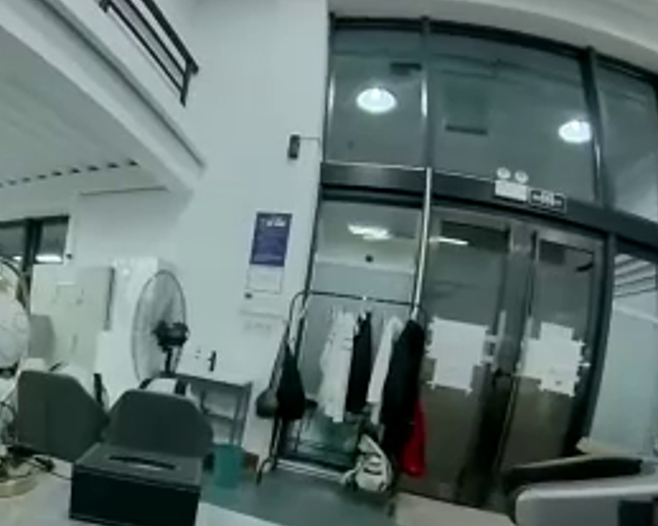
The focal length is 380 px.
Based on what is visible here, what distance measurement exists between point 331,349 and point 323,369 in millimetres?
184

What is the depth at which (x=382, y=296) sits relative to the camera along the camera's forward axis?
11.122 ft

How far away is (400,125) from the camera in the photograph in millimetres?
3762

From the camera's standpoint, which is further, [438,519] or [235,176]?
[235,176]

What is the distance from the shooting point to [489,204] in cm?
352.1

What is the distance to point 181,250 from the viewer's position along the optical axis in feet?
10.561

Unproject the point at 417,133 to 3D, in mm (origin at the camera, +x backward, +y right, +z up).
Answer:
(-3740, 804, 1146)

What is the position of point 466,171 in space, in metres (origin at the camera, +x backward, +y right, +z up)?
(-3.629, 1.179, 0.801)

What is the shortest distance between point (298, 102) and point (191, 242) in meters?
1.525

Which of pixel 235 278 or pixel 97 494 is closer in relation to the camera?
pixel 97 494

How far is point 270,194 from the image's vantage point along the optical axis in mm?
3323

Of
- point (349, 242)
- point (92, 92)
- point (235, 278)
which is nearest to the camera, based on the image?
point (92, 92)

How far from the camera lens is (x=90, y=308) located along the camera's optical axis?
2723 mm

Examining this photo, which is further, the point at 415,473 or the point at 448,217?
the point at 448,217

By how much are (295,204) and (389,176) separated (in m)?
0.854

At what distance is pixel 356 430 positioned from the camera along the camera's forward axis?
309.8 cm

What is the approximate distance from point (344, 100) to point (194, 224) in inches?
71.95

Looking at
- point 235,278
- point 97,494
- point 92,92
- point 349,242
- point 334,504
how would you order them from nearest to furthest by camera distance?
1. point 97,494
2. point 92,92
3. point 334,504
4. point 235,278
5. point 349,242

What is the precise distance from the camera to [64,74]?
5.588 feet

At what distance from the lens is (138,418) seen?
119.5cm

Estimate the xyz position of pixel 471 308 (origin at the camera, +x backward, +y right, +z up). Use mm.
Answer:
(-3353, 1169, -327)

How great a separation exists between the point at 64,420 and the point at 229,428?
179.5cm

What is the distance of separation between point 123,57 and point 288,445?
10.086 ft
